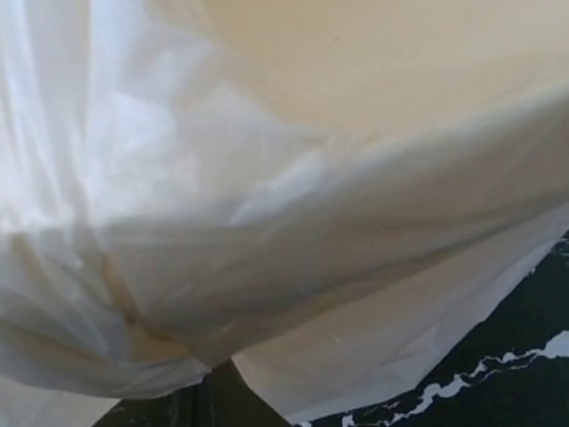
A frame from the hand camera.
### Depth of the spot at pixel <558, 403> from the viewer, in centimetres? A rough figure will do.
27

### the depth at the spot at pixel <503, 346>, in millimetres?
279

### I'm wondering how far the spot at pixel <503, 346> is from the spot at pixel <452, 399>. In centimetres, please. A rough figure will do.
3

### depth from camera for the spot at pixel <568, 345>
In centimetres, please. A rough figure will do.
28

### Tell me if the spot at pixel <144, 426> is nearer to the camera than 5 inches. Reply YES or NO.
YES

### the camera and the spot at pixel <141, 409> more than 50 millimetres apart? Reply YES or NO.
YES

